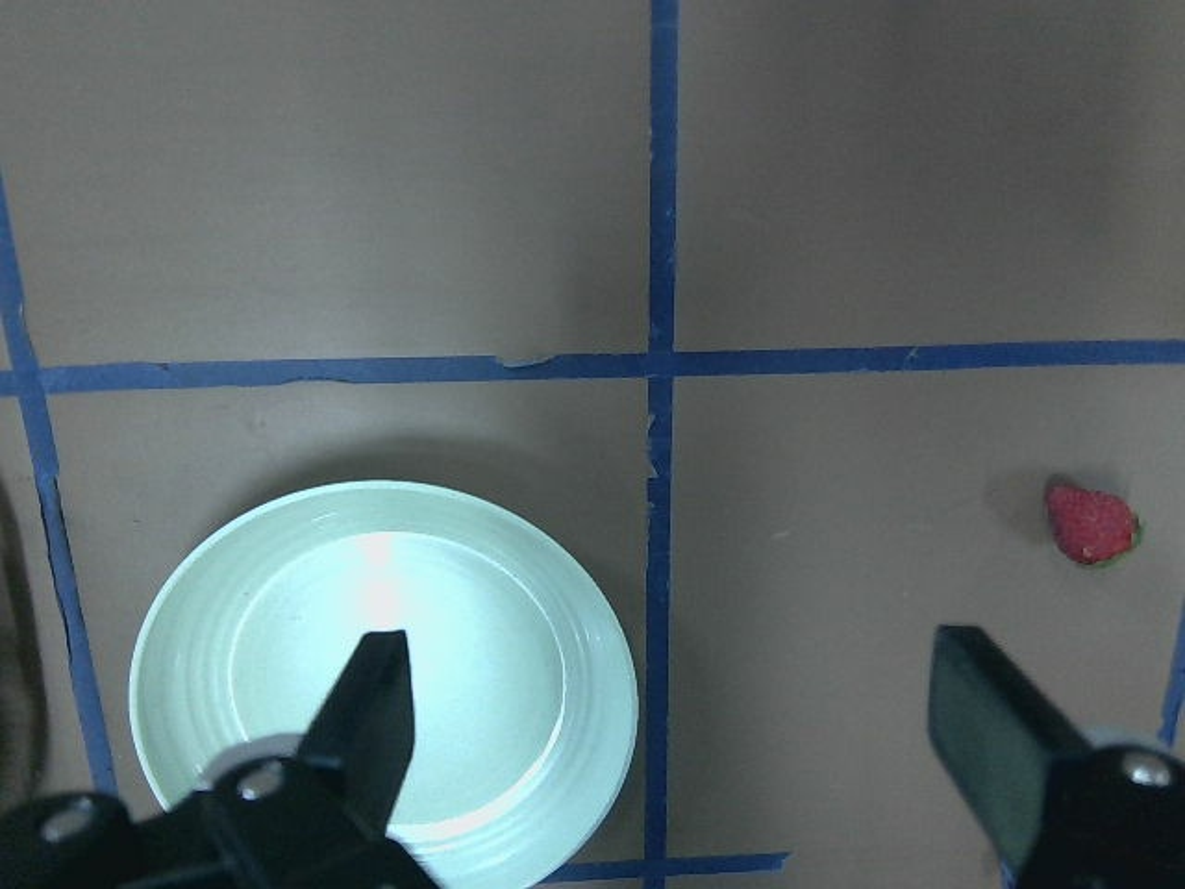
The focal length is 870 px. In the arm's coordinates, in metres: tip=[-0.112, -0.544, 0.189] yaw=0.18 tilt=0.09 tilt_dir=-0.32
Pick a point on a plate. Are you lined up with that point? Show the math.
Plate: pixel (524, 684)
Where the gripper would land: (607, 422)
Offset right in the picture ≈ -0.037 m
Offset up in the picture ≈ -0.110 m
Picture right, in the arm's axes = (cos(yaw), sin(yaw)) = (cos(0.18), sin(0.18)) = (0.984, 0.179)
Picture up, in the arm's axes = (-sin(yaw), cos(yaw)) = (-0.179, 0.984)
Move = offset right × picture right + offset up × picture up = -0.037 × (0.984, 0.179) + (-0.110) × (-0.179, 0.984) = (-0.017, -0.115) m
Target = tip + move = (-0.112, -0.544) + (-0.017, -0.115) = (-0.129, -0.659) m
Length of the move = √((-0.017)² + (-0.115)²) = 0.116 m
Lined up (within 0.02 m)? 0.116 ≥ 0.02, so no
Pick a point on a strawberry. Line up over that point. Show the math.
Strawberry: pixel (1097, 526)
Where the gripper would land: (607, 422)
Offset right in the picture ≈ 0.191 m
Offset up in the picture ≈ -0.044 m
Picture right, in the arm's axes = (cos(yaw), sin(yaw)) = (cos(0.18), sin(0.18)) = (0.984, 0.179)
Picture up, in the arm's axes = (-sin(yaw), cos(yaw)) = (-0.179, 0.984)
Move = offset right × picture right + offset up × picture up = 0.191 × (0.984, 0.179) + (-0.044) × (-0.179, 0.984) = (0.196, -0.009) m
Target = tip + move = (-0.112, -0.544) + (0.196, -0.009) = (0.084, -0.553) m
Length of the move = √(0.196² + (-0.009)²) = 0.196 m
Lined up before moving (within 0.02 m)? 0.196 ≥ 0.02, so no
